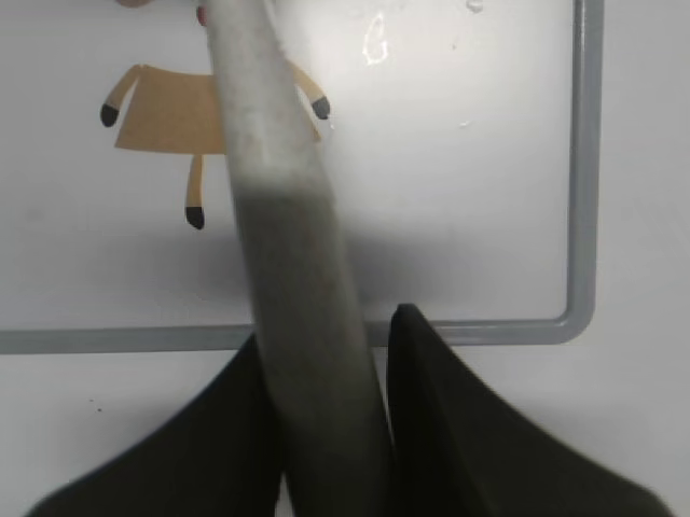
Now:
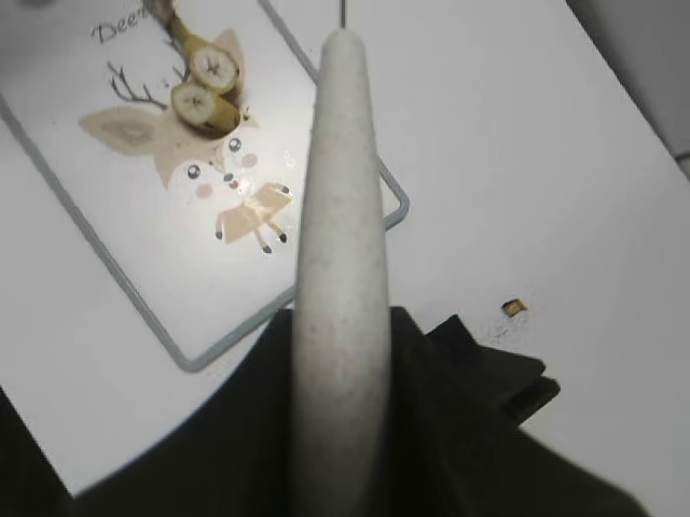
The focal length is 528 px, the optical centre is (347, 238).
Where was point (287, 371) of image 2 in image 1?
on the gripper
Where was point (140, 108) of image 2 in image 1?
hidden
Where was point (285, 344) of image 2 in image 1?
on the gripper
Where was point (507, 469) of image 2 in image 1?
on the gripper
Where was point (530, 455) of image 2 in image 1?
on the gripper
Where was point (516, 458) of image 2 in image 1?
on the gripper
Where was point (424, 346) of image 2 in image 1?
on the gripper
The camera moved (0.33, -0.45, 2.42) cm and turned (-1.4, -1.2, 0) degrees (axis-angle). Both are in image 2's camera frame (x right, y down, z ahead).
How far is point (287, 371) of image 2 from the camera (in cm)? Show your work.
Same point in image 1: it moves with the camera, so can't triangulate
Estimated depth ≈ 9.5 cm
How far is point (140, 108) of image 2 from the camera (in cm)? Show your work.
Same point in image 1: hidden, so can't triangulate
Estimated depth ≈ 40.4 cm
